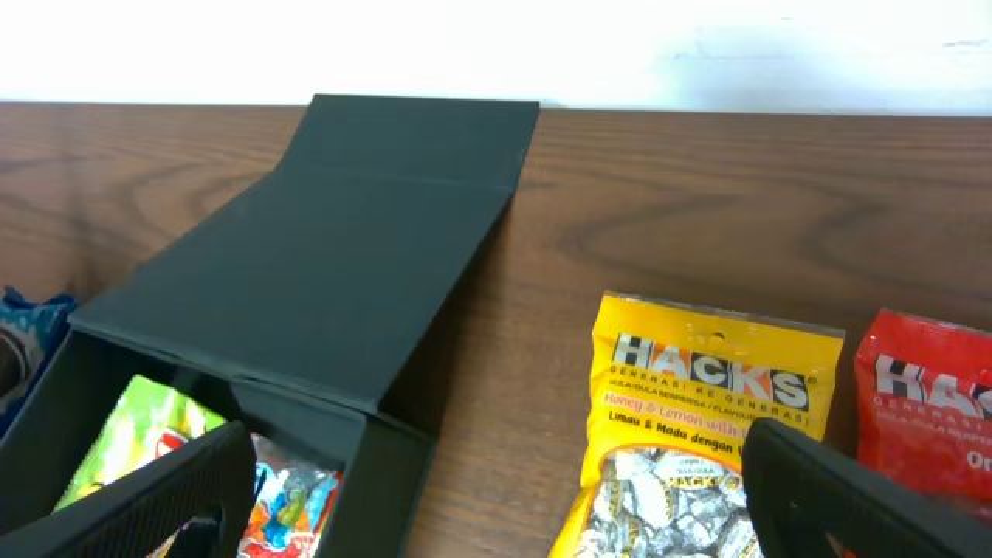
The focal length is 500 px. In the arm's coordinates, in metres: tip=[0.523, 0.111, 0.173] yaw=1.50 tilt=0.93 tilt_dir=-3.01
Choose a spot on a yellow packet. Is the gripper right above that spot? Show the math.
Yellow packet: at (701, 369)
Spot straight below the gripper: (577, 506)
Error right in the image ≈ 0.063 m
Error up in the image ≈ 0.060 m
Image right, in the arm's axes = (cos(yaw), sin(yaw)) = (cos(1.50), sin(1.50)) = (0.071, 0.997)
Image up, in the arm's axes = (-sin(yaw), cos(yaw)) = (-0.997, 0.071)
Move = error right × image right + error up × image up = 0.063 × (0.071, 0.997) + 0.060 × (-0.997, 0.071) = (-0.055, 0.067) m
Target = tip + move = (0.523, 0.111) + (-0.055, 0.067) = (0.468, 0.178) m
Length of the move = √((-0.055)² + 0.067²) = 0.087 m
Lined up (within 0.02 m)? 0.087 ≥ 0.02, so no
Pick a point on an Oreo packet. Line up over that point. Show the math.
Oreo packet: at (33, 320)
Spot straight below the gripper: (577, 506)
Error right in the image ≈ -0.372 m
Error up in the image ≈ 0.119 m
Image right, in the arm's axes = (cos(yaw), sin(yaw)) = (cos(1.50), sin(1.50)) = (0.071, 0.997)
Image up, in the arm's axes = (-sin(yaw), cos(yaw)) = (-0.997, 0.071)
Move = error right × image right + error up × image up = -0.372 × (0.071, 0.997) + 0.119 × (-0.997, 0.071) = (-0.145, -0.362) m
Target = tip + move = (0.523, 0.111) + (-0.145, -0.362) = (0.378, -0.251) m
Length of the move = √((-0.145)² + (-0.362)²) = 0.390 m
Lined up to begin with (within 0.02 m)? 0.390 ≥ 0.02, so no
